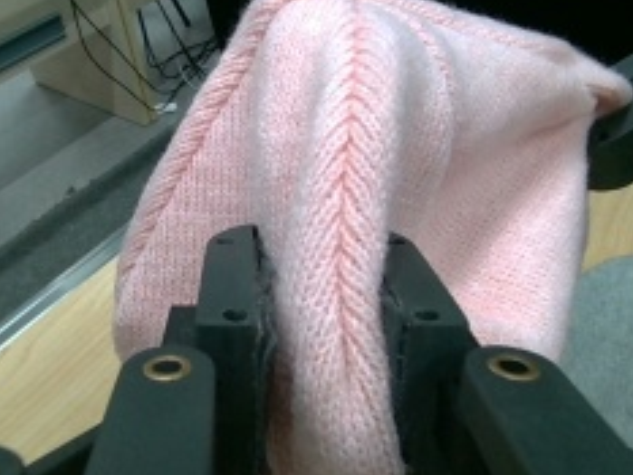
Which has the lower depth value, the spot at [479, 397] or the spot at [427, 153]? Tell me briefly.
Pretty sure it's the spot at [479, 397].

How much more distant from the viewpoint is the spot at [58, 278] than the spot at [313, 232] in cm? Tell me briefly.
Estimated 114.6 cm.

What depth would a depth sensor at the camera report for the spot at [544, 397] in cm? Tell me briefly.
It's roughly 6.7 cm from the lens.

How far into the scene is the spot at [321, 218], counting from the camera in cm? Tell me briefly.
Roughly 9.0 cm.

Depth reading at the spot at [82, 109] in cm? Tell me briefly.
Close to 174.2 cm.

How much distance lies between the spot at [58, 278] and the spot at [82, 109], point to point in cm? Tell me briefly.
I'd say 71.8 cm.

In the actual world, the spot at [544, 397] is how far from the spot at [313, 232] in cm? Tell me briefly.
Roughly 3.9 cm.

